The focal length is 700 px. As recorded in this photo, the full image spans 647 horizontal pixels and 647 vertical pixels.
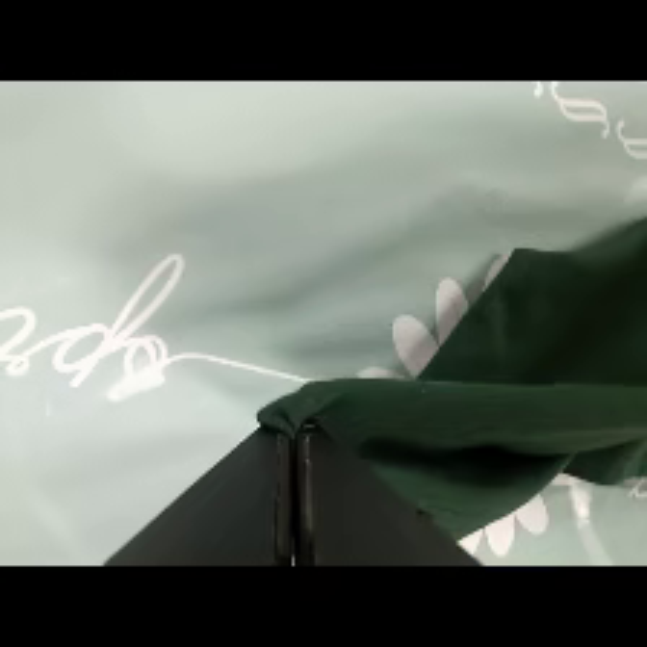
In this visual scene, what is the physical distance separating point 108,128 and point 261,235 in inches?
2.03

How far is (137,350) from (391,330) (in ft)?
0.275

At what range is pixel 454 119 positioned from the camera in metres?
0.219

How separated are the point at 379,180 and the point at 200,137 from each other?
58mm

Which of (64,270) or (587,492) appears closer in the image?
(64,270)

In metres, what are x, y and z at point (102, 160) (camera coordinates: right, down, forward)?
(-0.052, -0.046, 0.182)

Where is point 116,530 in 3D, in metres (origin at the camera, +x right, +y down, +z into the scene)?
(-0.056, 0.059, 0.210)

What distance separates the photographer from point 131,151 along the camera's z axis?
18.4cm

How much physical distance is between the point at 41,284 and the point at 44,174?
29 millimetres

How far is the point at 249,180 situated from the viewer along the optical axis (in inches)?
7.83

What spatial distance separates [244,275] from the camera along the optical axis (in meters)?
0.206

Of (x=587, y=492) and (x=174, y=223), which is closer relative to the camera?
(x=174, y=223)

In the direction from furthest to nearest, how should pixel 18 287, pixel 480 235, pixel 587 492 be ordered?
pixel 587 492, pixel 480 235, pixel 18 287

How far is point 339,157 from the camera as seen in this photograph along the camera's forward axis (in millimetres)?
208

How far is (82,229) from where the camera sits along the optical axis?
184 mm

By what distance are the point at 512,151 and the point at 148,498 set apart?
0.534 feet

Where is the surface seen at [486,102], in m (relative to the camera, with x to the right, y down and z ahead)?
(0.059, -0.075, 0.223)

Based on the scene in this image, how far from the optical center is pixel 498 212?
0.236 meters

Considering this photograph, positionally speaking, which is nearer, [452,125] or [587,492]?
[452,125]

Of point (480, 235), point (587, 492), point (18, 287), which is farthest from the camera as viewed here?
point (587, 492)

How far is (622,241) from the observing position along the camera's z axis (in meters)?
0.257

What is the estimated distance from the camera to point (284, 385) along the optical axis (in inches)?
8.72

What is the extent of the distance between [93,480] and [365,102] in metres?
0.138
